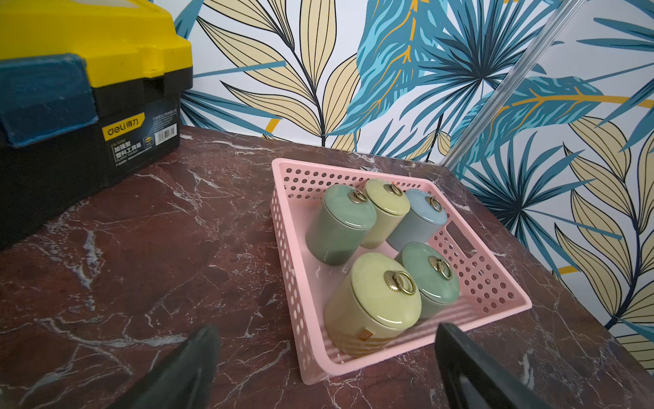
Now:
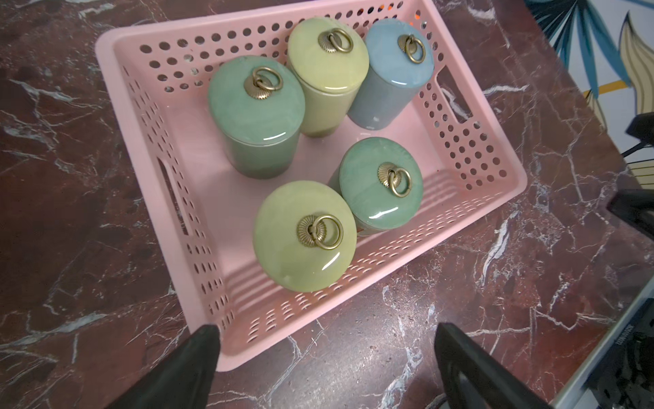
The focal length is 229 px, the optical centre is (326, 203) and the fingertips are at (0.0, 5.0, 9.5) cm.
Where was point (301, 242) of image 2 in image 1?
[387, 285]
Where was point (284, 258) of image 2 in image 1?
[375, 294]
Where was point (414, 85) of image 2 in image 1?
[437, 223]
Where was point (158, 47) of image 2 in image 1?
[295, 171]
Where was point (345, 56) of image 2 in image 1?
[398, 197]
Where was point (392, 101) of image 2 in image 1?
[421, 232]
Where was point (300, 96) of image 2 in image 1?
[374, 210]
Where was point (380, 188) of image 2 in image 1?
[432, 271]
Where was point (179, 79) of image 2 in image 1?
[299, 191]
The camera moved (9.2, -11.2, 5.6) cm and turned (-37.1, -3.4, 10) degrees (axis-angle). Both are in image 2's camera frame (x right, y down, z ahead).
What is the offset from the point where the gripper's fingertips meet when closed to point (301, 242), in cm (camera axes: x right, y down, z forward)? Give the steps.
Match in image 1: (387, 285)
Lens distortion: small
Without the rotation = (387, 285) rotated by (37.1, 3.4, -10) degrees = (402, 118)
Shift in y = 118 - 242 = -124 px
Pixels from centre = 118 - 203 = -85 px
Depth = (focal length × move down - pixels from centre × move ahead) / shift = (229 × (-11.2) - (-85) × 5.6) / (-124) = (-2564.8 - (-476)) / (-124) = -2088.8 / (-124) = 16.8 cm
Right of the camera ≈ -1.8 cm
Down from the camera ≈ 2.7 cm
From the fingertips = (right, down, depth) - fingertips = (-1.8, 2.7, 16.8) - (0.0, 5.0, 9.5) = (-1.8, -2.3, 7.3) cm
Would closing now pinch that exact spot? no
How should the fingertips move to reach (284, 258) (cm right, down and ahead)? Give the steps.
Match in image 1: (375, 294)
Lens distortion: small
Without the rotation = (375, 294) rotated by (37.1, 3.4, -10) degrees = (390, 130)
Shift in y = 130 - 258 = -128 px
Pixels from centre = 130 - 203 = -73 px
Depth = (focal length × move down - pixels from centre × move ahead) / shift = (229 × (-11.2) - (-73) × 5.6) / (-128) = (-2564.8 - (-408.8)) / (-128) = -2156 / (-128) = 16.8 cm
Right of the camera ≈ -3.1 cm
Down from the camera ≈ 3.8 cm
From the fingertips = (right, down, depth) - fingertips = (-3.1, 3.8, 16.8) - (0.0, 5.0, 9.5) = (-3.1, -1.2, 7.3) cm
Would closing now pinch that exact spot? no
